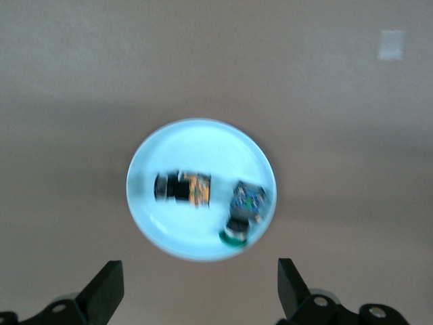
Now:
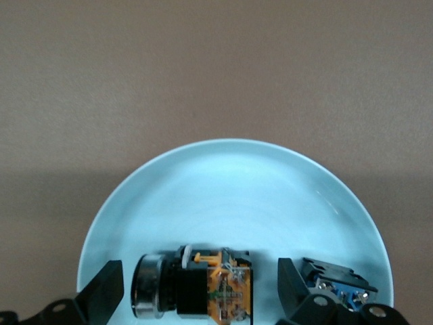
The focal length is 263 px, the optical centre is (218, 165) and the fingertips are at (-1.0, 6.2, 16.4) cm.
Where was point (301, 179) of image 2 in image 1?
[239, 142]
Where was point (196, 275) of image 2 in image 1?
[184, 184]
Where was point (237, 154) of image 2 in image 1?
[207, 126]
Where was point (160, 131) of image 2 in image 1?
[167, 110]
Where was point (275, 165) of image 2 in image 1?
[226, 133]
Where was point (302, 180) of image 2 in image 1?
[239, 142]
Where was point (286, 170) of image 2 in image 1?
[231, 136]
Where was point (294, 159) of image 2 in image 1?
[236, 132]
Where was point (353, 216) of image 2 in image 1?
[262, 161]
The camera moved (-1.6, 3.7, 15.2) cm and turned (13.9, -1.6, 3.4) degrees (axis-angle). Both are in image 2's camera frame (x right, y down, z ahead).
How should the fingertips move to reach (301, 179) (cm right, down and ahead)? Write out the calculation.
Same point in image 1: (239, 142)
Lens distortion: small
Without the rotation = (239, 142) rotated by (-13.9, 1.6, -3.4) degrees = (247, 205)
Parallax in x = 247 - 301 = -54 px
Pixels from centre = 247 - 218 = 29 px
Depth = (focal length · move right - pixels from centre · move ahead) / parallax = (263 · (-1.6) - 29 · 15.2) / (-54) = (-420.8 - 440.8) / (-54) = -861.6 / (-54) = 16.0 cm
Right of the camera = (x - centre x) · depth / focal length = (301 - 218) · 16.0 / 263 = 5.0 cm
Down from the camera = (y - centre y) · depth / focal length = (179 - 165) · 16.0 / 263 = 0.9 cm
From the fingertips = (right, down, depth) - fingertips = (5.0, 0.9, 16.0) - (-1.0, 6.2, 16.4) = (6.0, -5.3, -0.4) cm
Would the fingertips close on that exact spot? no
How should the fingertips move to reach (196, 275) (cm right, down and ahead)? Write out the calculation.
Same point in image 1: (184, 184)
Lens distortion: small
Without the rotation = (184, 184) rotated by (-13.9, 1.6, -3.4) degrees = (193, 252)
Parallax in y = 252 - 275 = -23 px
Pixels from centre = 252 - 165 = 87 px
Depth = (focal length · move down - pixels from centre · move ahead) / parallax = (263 · 3.7 - 87 · 15.2) / (-23) = (973.1 - 1322.4) / (-23) = -349.3 / (-23) = 15.2 cm
Right of the camera = (x - centre x) · depth / focal length = (196 - 218) · 15.2 / 263 = -1.3 cm
Down from the camera = (y - centre y) · depth / focal length = (275 - 165) · 15.2 / 263 = 6.4 cm
From the fingertips = (right, down, depth) - fingertips = (-1.3, 6.4, 15.2) - (-1.0, 6.2, 16.4) = (-0.3, 0.2, -1.2) cm
Would the fingertips close on that exact spot? yes
